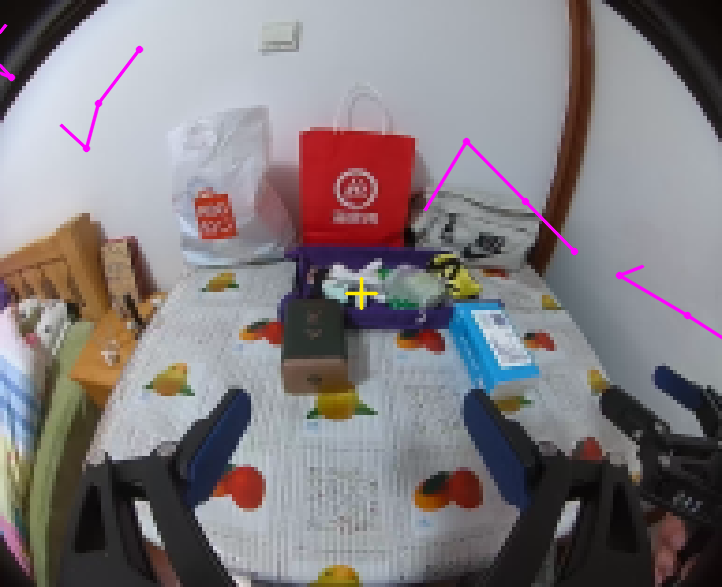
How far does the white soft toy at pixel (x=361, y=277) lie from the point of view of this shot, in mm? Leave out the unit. 451
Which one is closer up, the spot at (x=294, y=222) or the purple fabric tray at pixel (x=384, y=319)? purple fabric tray at pixel (x=384, y=319)
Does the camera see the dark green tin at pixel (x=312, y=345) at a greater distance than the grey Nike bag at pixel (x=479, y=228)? No
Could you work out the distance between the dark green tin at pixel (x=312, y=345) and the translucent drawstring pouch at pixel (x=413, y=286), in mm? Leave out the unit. 235
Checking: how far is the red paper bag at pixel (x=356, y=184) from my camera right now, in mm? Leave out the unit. 512
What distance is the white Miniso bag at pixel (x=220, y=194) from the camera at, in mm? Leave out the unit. 421
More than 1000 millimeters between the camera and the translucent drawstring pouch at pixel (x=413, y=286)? No
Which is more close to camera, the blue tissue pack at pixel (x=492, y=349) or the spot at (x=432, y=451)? spot at (x=432, y=451)
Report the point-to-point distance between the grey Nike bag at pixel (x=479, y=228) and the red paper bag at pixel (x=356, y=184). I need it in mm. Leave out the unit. 291
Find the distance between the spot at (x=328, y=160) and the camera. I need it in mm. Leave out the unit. 480
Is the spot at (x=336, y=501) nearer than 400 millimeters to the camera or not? Yes
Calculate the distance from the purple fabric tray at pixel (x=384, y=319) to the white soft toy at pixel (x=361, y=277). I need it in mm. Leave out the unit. 78
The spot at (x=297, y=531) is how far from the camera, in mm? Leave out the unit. 213
